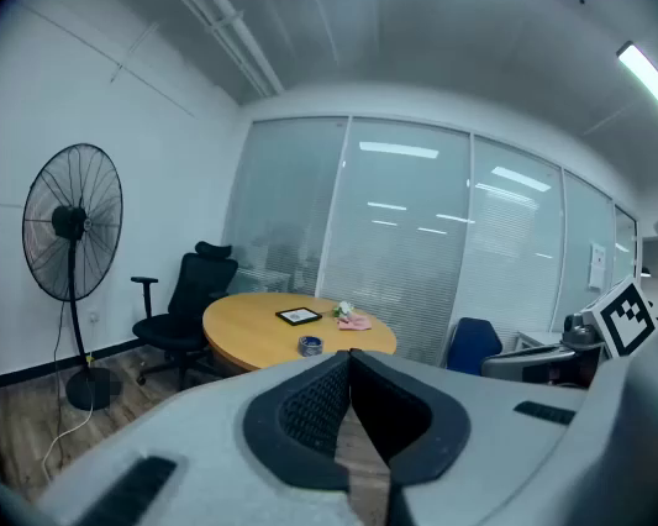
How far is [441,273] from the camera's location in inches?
49.79

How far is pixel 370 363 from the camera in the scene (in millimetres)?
93

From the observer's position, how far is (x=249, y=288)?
5.488 feet

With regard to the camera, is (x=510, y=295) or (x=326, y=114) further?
(x=326, y=114)

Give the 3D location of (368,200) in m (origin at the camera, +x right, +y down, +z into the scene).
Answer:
(0.306, -0.489, 1.394)

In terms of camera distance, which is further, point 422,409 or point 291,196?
point 291,196

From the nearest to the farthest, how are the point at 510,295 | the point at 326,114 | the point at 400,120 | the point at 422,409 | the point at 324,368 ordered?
the point at 422,409, the point at 324,368, the point at 510,295, the point at 400,120, the point at 326,114

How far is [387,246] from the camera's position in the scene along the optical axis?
136.2 centimetres

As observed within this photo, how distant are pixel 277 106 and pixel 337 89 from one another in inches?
25.53

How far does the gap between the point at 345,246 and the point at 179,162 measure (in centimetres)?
157.2

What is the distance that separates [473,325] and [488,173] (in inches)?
48.67

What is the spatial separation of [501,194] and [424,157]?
28.54 inches

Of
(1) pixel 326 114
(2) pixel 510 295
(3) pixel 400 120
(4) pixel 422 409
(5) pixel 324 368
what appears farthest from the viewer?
(1) pixel 326 114

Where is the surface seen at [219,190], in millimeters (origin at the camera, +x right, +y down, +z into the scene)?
(-1116, -721, 1680)

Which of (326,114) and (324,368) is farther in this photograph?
(326,114)

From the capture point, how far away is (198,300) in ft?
4.407

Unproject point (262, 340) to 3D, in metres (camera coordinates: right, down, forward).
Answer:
(-0.256, 0.295, 0.670)

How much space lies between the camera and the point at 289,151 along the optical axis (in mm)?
1567

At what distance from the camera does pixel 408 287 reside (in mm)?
1328

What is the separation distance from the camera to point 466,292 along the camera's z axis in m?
1.212

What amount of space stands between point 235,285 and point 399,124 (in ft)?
6.916

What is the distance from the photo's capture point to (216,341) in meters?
0.579

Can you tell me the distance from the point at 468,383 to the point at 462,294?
1514 millimetres
